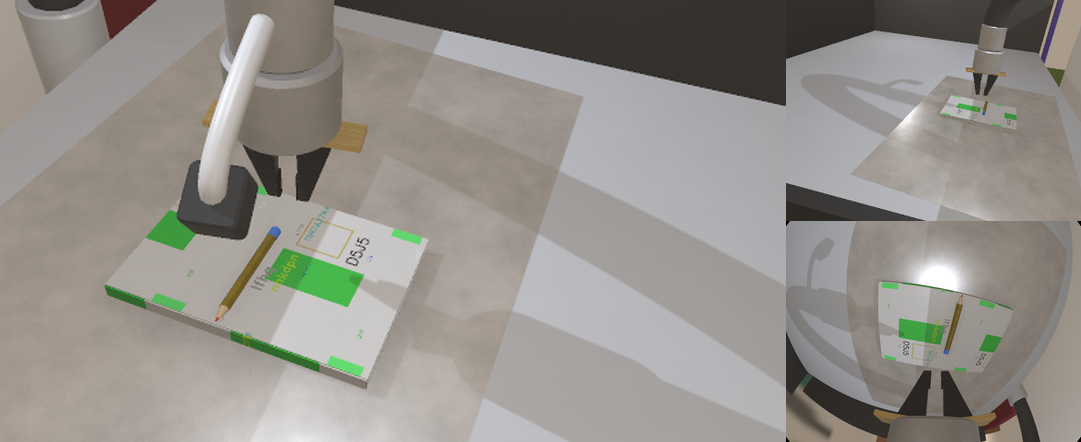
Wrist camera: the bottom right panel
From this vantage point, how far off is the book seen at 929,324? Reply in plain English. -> Approximately 7 inches.
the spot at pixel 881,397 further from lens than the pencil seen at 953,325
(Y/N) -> Y.
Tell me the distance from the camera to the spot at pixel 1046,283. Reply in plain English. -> 5 inches, roughly.
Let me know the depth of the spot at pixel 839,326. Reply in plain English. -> 7 inches or so.
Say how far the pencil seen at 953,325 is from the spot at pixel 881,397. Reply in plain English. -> 15 inches or so.
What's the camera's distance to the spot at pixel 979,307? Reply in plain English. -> Around 6 inches.
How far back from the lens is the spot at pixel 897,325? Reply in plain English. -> Around 7 inches.
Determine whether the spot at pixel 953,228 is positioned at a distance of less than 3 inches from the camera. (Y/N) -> N.
